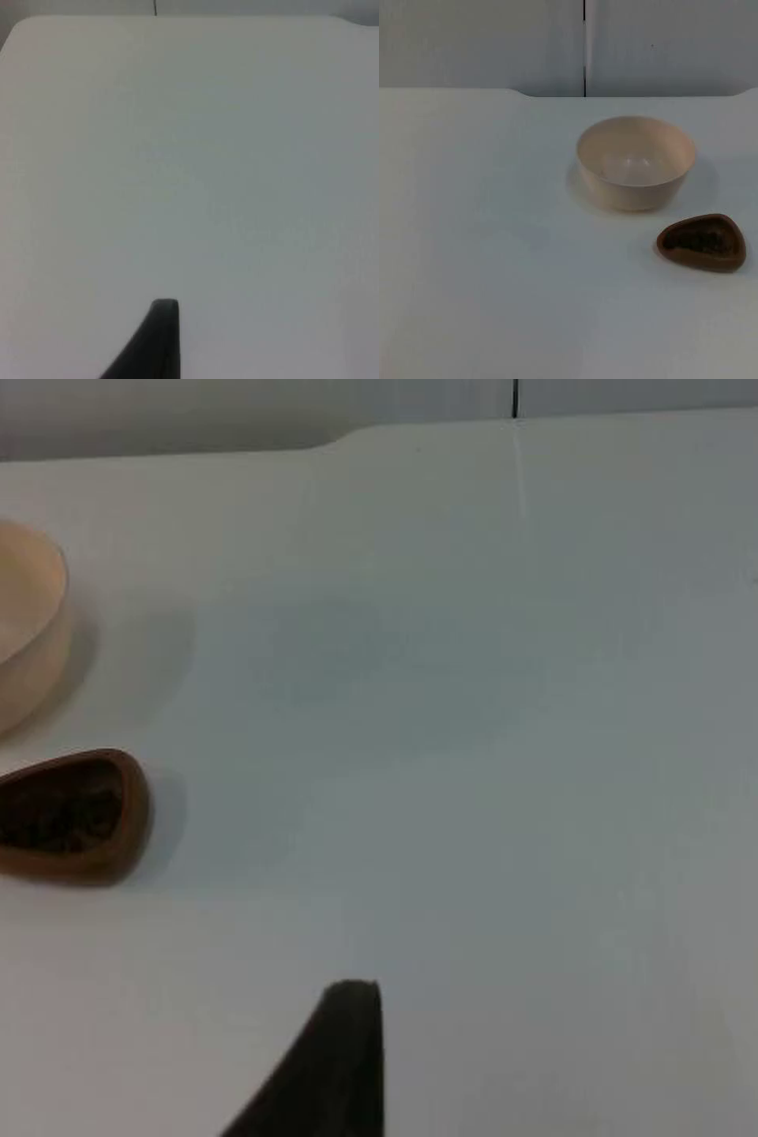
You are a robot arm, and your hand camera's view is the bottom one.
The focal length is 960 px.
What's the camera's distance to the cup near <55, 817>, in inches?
The depth is 18.4 in.
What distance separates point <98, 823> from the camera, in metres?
Around 0.467 m.
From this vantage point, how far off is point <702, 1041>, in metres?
Roughly 0.398 m.
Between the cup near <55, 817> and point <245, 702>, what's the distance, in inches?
~5.2 in
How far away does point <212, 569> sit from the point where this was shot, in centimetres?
Depth: 64.0 cm.
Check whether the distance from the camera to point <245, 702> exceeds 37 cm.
yep
